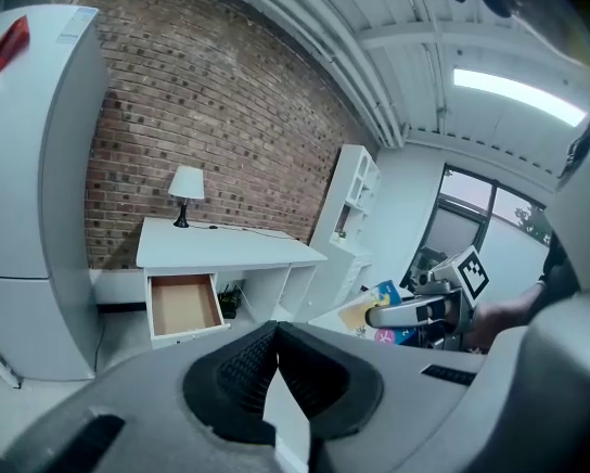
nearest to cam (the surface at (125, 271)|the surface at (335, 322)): The surface at (335, 322)
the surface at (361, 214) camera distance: 240.0cm
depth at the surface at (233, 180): 118.8cm
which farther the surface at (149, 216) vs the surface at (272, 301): The surface at (272, 301)
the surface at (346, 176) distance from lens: 185.0cm
